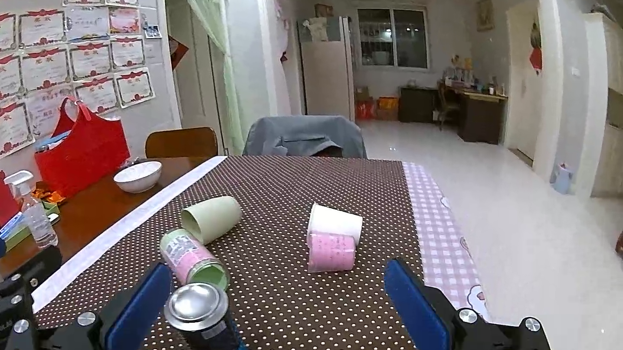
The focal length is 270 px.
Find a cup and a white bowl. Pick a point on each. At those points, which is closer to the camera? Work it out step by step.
Cup: pixel (209, 218), depth ≈ 47.6 cm
White bowl: pixel (142, 182), depth ≈ 74.7 cm
Depths: 47.6 < 74.7
Answer: cup
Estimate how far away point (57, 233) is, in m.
0.572
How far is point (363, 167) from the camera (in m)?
0.764
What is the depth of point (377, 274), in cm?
37.7
